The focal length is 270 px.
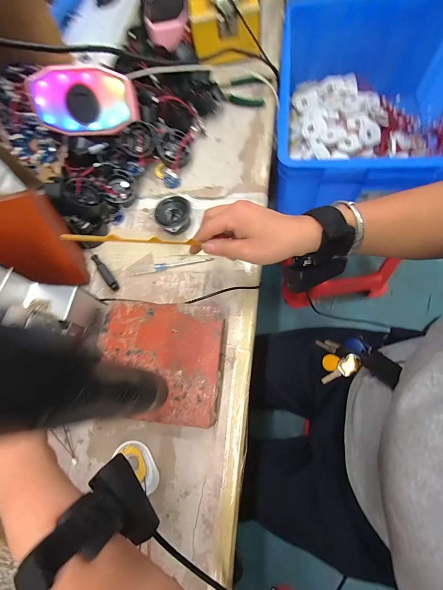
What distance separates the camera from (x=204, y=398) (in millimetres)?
279

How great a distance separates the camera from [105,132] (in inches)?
17.32

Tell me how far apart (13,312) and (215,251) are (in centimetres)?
21.2

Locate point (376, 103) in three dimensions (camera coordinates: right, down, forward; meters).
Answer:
(0.422, -0.520, 0.733)

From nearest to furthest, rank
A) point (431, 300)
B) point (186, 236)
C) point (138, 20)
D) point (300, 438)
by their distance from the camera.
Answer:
point (186, 236)
point (300, 438)
point (138, 20)
point (431, 300)

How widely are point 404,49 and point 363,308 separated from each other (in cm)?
82.8

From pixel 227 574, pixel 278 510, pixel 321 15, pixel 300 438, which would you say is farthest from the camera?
pixel 321 15

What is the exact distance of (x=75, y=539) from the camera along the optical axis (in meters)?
0.177

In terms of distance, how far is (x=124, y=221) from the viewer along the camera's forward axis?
1.421 ft

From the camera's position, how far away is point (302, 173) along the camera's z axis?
483 mm

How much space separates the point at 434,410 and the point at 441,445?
0.021m

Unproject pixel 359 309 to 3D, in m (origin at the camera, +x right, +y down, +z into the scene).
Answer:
(0.578, 0.059, 1.129)

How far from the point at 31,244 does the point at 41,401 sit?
0.309 metres

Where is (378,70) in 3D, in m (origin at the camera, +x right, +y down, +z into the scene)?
(0.460, -0.660, 0.792)

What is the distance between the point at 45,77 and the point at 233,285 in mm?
412

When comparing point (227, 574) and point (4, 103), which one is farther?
point (4, 103)

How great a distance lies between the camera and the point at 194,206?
1.407 feet

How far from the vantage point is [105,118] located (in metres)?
0.431

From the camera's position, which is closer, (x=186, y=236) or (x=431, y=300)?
(x=186, y=236)

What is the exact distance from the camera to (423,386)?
200 mm

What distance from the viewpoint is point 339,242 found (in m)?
0.263

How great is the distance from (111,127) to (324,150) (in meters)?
0.492

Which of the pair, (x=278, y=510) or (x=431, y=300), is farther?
(x=431, y=300)
